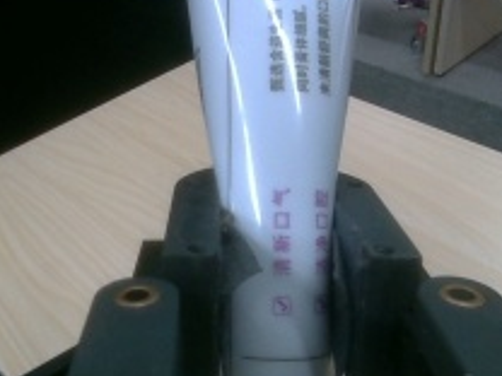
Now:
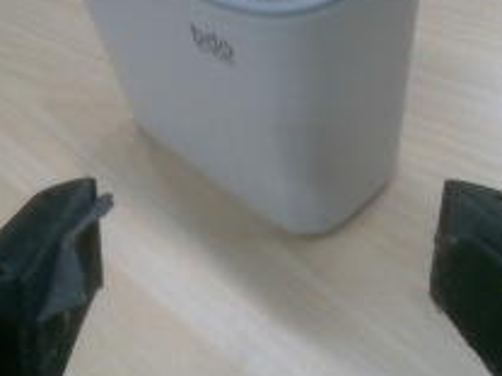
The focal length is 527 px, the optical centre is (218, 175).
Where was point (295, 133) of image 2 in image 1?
out of view
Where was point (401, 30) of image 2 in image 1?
out of view
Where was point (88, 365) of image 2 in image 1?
out of view
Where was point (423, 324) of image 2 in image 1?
out of view
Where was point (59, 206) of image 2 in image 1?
on the gripper
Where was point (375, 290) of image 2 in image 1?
out of view
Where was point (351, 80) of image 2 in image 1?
out of view
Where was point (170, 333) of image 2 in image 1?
out of view
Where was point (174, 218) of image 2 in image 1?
out of view
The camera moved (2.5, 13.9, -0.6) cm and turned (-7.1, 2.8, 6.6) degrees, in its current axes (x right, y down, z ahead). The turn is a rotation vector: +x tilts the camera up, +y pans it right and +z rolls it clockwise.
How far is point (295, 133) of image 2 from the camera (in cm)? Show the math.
Same point in image 1: out of view, so can't triangulate
Depth by eye: about 18.5 cm
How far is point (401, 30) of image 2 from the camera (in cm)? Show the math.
Same point in image 1: out of view, so can't triangulate
Depth by eye: about 17.5 cm
